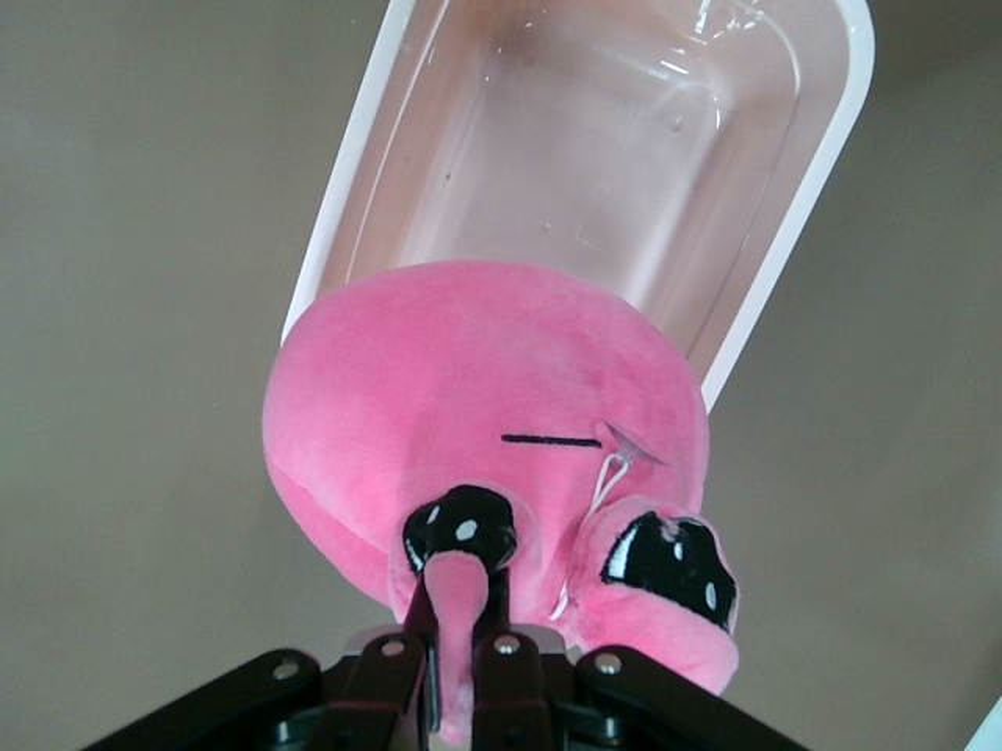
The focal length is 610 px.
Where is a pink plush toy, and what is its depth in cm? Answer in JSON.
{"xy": [475, 418], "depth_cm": 19.4}
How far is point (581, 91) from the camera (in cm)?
41.1
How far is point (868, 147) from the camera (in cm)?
43.1
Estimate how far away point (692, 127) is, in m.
0.416
